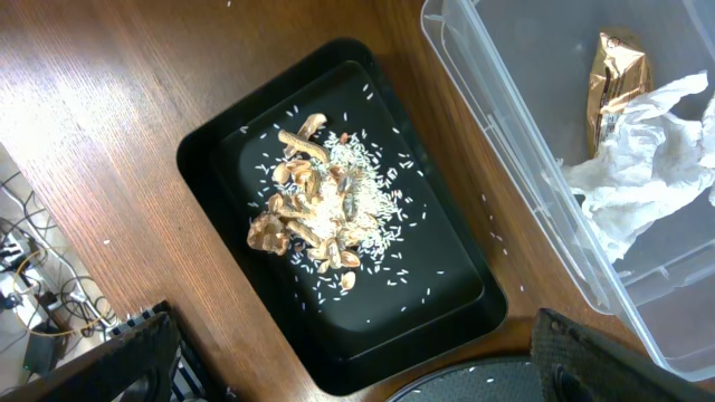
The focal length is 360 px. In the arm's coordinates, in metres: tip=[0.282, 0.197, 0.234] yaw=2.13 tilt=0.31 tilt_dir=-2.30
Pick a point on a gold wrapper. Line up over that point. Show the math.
Gold wrapper: pixel (621, 79)
Spot straight below the gripper: (381, 197)
Gap right in the image ≈ 0.179 m
Gap up in the image ≈ 0.098 m
Image right, in the arm's axes = (cos(yaw), sin(yaw)) = (cos(2.13), sin(2.13)) = (-0.531, 0.848)
Image up, in the arm's axes = (-sin(yaw), cos(yaw)) = (-0.848, -0.531)
Move = gap right × image right + gap up × image up = 0.179 × (-0.531, 0.848) + 0.098 × (-0.848, -0.531) = (-0.178, 0.100) m
New position = tip + move = (0.282, 0.197) + (-0.178, 0.100) = (0.104, 0.297) m
Length of the move = √((-0.178)² + 0.100²) = 0.204 m
Already lined up (within 0.02 m)? 0.204 ≥ 0.02, so no
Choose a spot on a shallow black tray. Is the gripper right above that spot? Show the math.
Shallow black tray: pixel (361, 338)
Spot straight below the gripper: (381, 197)
Gap right in the image ≈ -0.017 m
Gap up in the image ≈ -0.145 m
Image right, in the arm's axes = (cos(yaw), sin(yaw)) = (cos(2.13), sin(2.13)) = (-0.531, 0.848)
Image up, in the arm's axes = (-sin(yaw), cos(yaw)) = (-0.848, -0.531)
Move = gap right × image right + gap up × image up = -0.017 × (-0.531, 0.848) + (-0.145) × (-0.848, -0.531) = (0.132, 0.063) m
New position = tip + move = (0.282, 0.197) + (0.132, 0.063) = (0.414, 0.260) m
Length of the move = √(0.132² + 0.063²) = 0.146 m
Lined up (within 0.02 m)? 0.146 ≥ 0.02, so no
